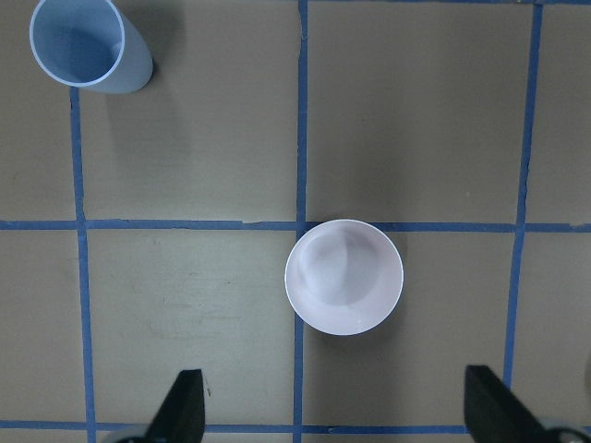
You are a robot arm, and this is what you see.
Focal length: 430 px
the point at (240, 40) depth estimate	438 mm.
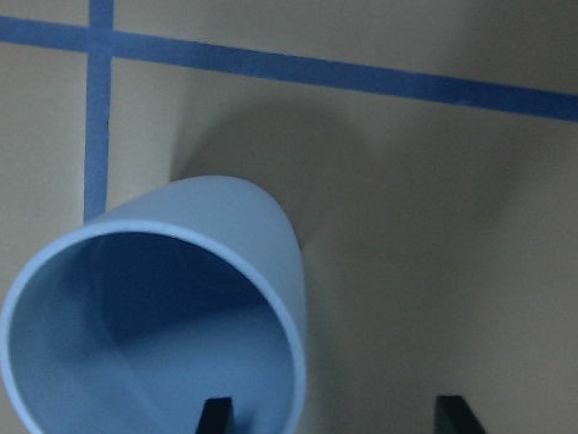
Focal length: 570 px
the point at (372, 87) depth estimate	228 mm.
